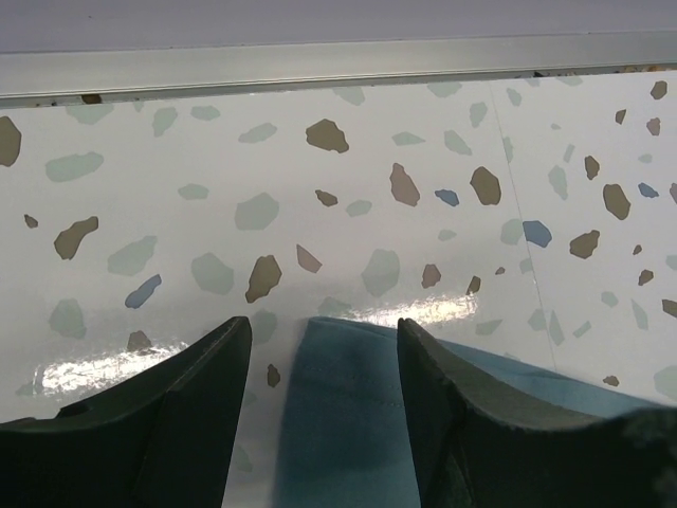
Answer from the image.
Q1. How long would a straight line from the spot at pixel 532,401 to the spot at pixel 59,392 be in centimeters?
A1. Around 15.8 cm.

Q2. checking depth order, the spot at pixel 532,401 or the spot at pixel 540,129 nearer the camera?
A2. The spot at pixel 532,401.

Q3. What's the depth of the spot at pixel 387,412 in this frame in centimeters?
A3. Around 16.7 cm.

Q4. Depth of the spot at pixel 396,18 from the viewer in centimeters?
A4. Around 20.4 cm.

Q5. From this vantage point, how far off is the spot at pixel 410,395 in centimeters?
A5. Around 12.4 cm.

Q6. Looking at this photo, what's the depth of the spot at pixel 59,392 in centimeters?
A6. Around 14.8 cm.

